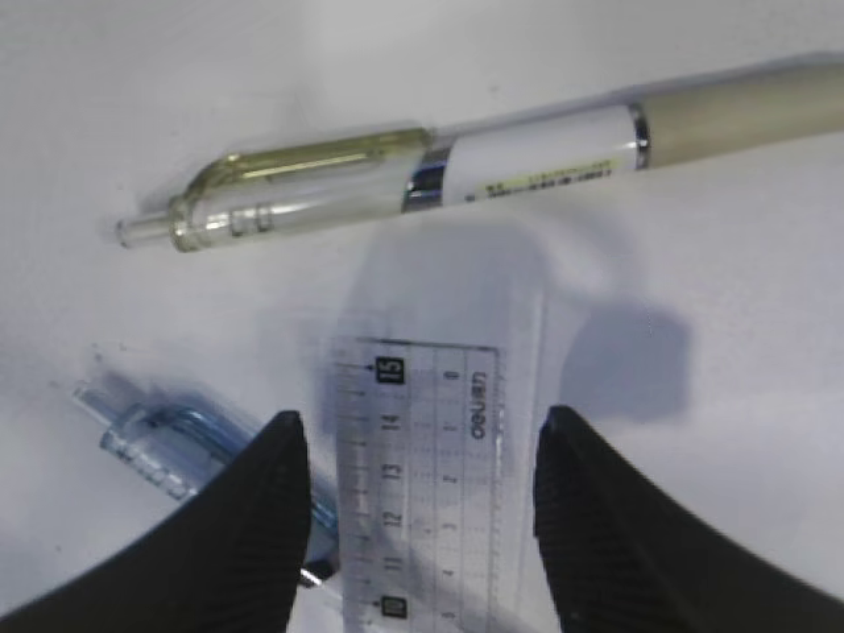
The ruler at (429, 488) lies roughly 1.1 centimetres from the fingertips.
